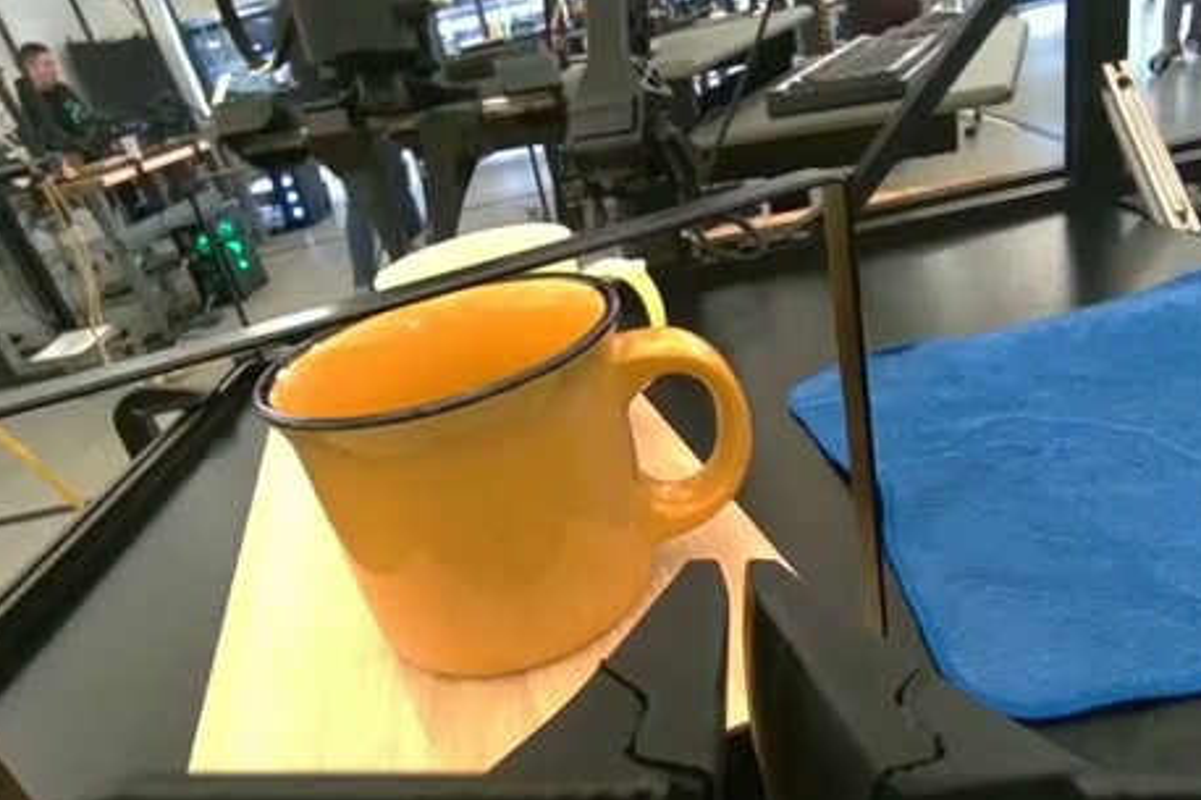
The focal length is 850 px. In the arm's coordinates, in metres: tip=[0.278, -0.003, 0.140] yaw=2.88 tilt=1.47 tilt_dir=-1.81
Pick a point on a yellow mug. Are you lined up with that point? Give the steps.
Yellow mug: pixel (449, 407)
Going straight down, the gripper lands: below the image
Error right in the image ≈ -0.064 m
Error up in the image ≈ 0.103 m
Image right, in the arm's axes = (cos(yaw), sin(yaw)) = (cos(2.88), sin(2.88)) = (-0.966, 0.259)
Image up, in the arm's axes = (-sin(yaw), cos(yaw)) = (-0.259, -0.966)
Move = error right · image right + error up · image up = -0.064 · (-0.966, 0.259) + 0.103 · (-0.259, -0.966) = (0.035, -0.116) m
New position = tip + move = (0.278, -0.003) + (0.035, -0.116) = (0.313, -0.119) m
Distance to move = √(0.035² + (-0.116)²) = 0.121 m
Lined up (within 0.02 m)? 0.121 ≥ 0.02, so no
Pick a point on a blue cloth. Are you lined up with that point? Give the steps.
Blue cloth: pixel (1183, 462)
Going straight down, the gripper lands: below the image
Error right in the image ≈ 0.184 m
Error up in the image ≈ 0.225 m
Image right, in the arm's axes = (cos(yaw), sin(yaw)) = (cos(2.88), sin(2.88)) = (-0.966, 0.259)
Image up, in the arm's axes = (-sin(yaw), cos(yaw)) = (-0.259, -0.966)
Move = error right · image right + error up · image up = 0.184 · (-0.966, 0.259) + 0.225 · (-0.259, -0.966) = (-0.236, -0.170) m
New position = tip + move = (0.278, -0.003) + (-0.236, -0.170) = (0.042, -0.173) m
Distance to move = √((-0.236)² + (-0.170)²) = 0.291 m
Lined up (within 0.02 m)? 0.291 ≥ 0.02, so no
